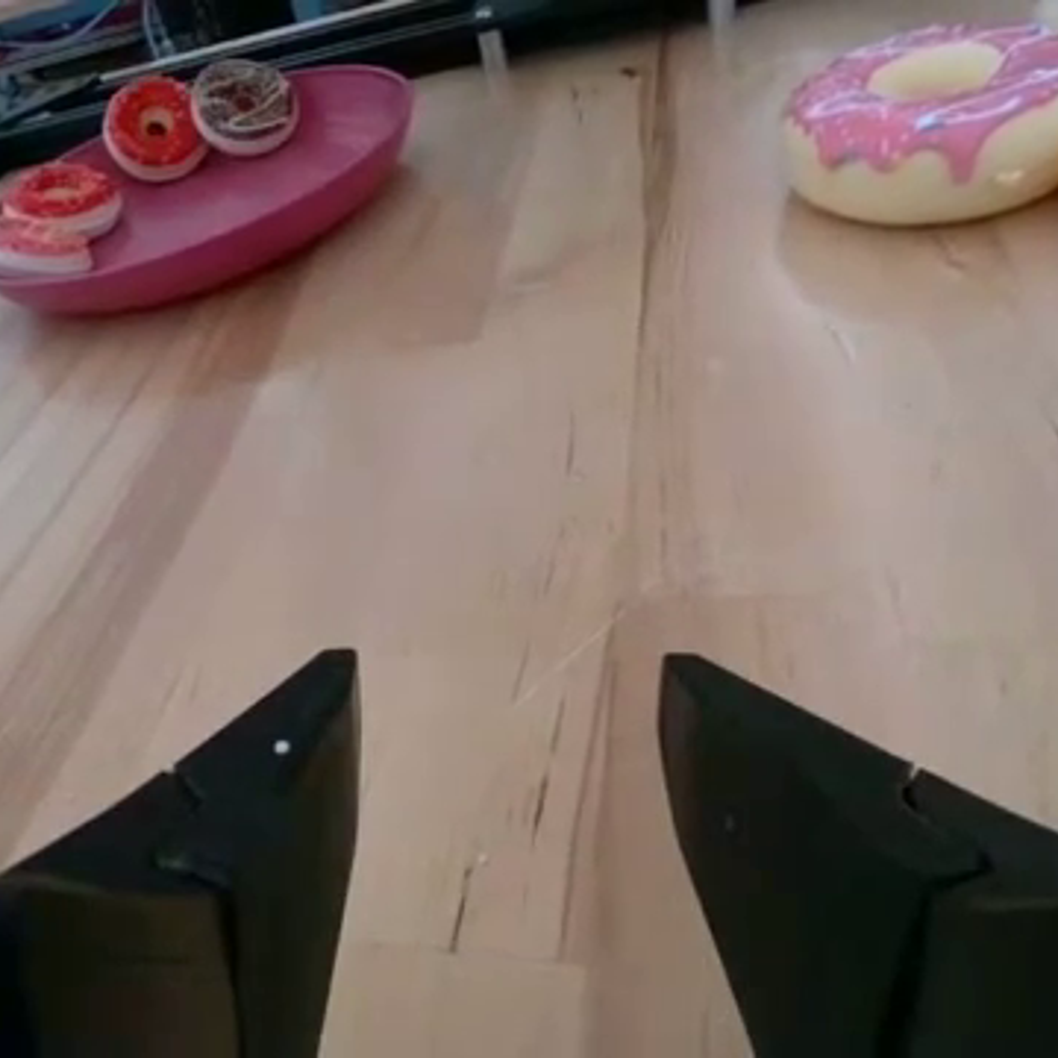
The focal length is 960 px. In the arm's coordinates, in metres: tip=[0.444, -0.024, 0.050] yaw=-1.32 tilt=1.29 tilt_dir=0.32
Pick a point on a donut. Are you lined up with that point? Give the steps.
Donut: at (938, 121)
Where the gripper would land, going straight down: (581, 950)
Error right in the image ≈ 0.121 m
Error up in the image ≈ 0.182 m
Image right, in the arm's axes = (cos(yaw), sin(yaw)) = (cos(-1.32), sin(-1.32)) = (0.248, -0.969)
Image up, in the arm's axes = (-sin(yaw), cos(yaw)) = (0.969, 0.248)
Move = error right × image right + error up × image up = 0.121 × (0.248, -0.969) + 0.182 × (0.969, 0.248) = (0.206, -0.072) m
Goal = tip + move = (0.444, -0.024) + (0.206, -0.072) = (0.650, -0.096) m
Distance to move = √(0.206² + (-0.072)²) = 0.218 m
Lined up (within 0.02 m)? 0.218 ≥ 0.02, so no
